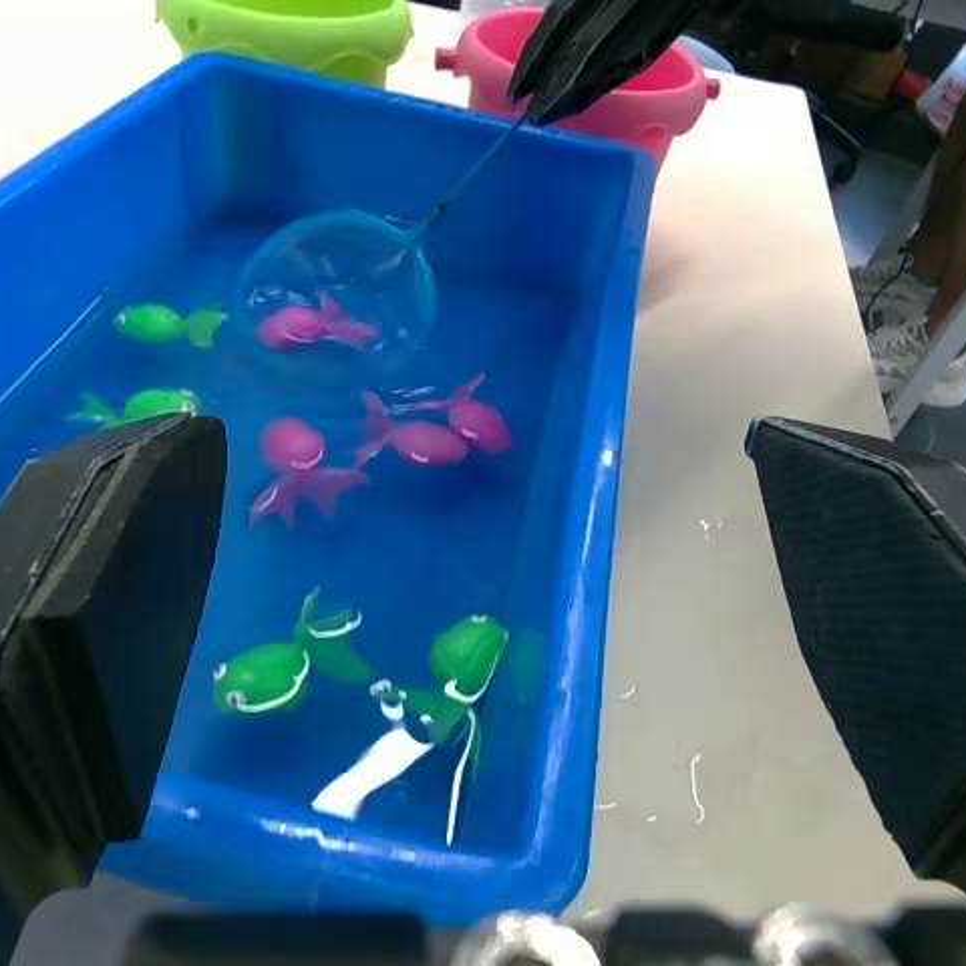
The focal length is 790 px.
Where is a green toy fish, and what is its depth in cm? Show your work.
Pixel: (149, 323)
Edge pixels: (115, 323), (218, 327)
Apparent span = √((218 − 115)² + (327 − 323)²) = 103 px
Physical span ≈ 3.5 cm
Depth = focal length × physical span ÷ apparent span = 790 × 3.5 ÷ 103 = 26.8 cm
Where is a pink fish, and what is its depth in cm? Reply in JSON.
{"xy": [292, 327], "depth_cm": 28.2}
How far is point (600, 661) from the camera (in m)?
0.151
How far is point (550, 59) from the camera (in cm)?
29.7
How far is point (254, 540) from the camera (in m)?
0.226
